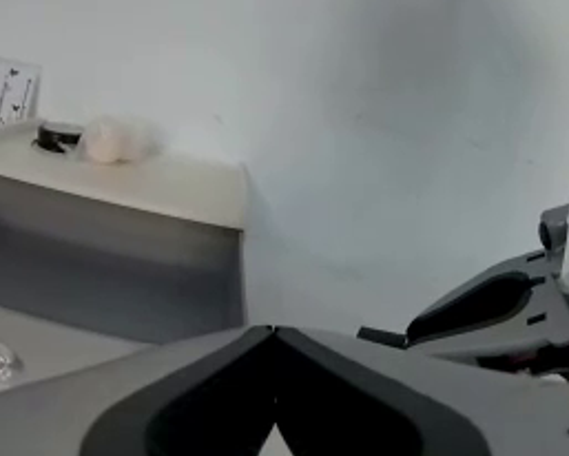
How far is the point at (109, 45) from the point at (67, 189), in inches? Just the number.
7.2
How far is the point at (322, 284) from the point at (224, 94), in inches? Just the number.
10.5
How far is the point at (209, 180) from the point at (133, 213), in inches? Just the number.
3.5
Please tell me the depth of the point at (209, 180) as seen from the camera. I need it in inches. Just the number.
12.0
